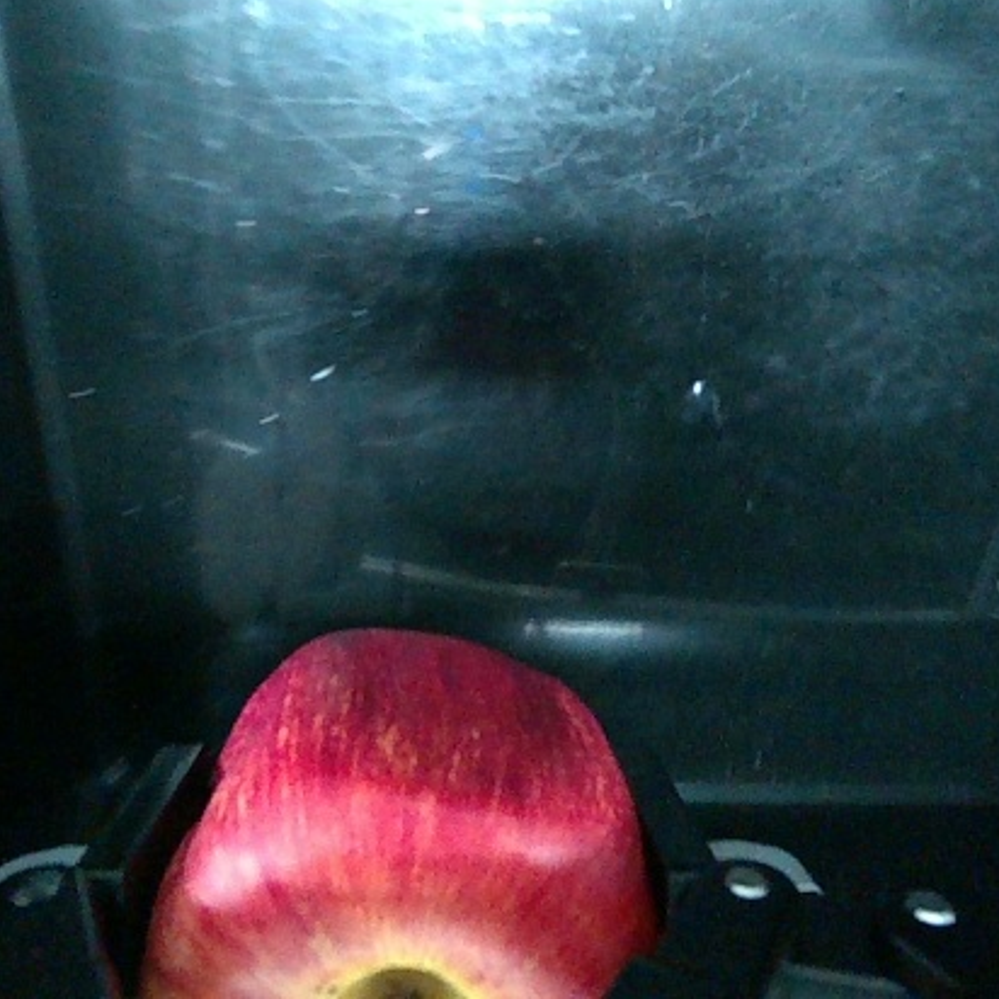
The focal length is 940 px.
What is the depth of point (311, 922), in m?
0.107
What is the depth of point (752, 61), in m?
0.185
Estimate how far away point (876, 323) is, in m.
0.204
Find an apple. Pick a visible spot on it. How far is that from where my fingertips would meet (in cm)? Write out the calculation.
Where the fingertips would meet: at (411, 783), depth: about 16.4 cm
Apple: at (418, 830), depth: about 11.0 cm
Ahead = object depth - fingertip depth = 11.0 - 16.4 = -5.4 cm
Right of the fingertips: about 0.4 cm
Down from the fingertips: about -1.5 cm
Straight-line distance = sqrt(ahead^2 + right^2 + down^2) = sqrt((-5.4)^2 + 0.4^2 + (-1.5)^2) = 5.6 cm
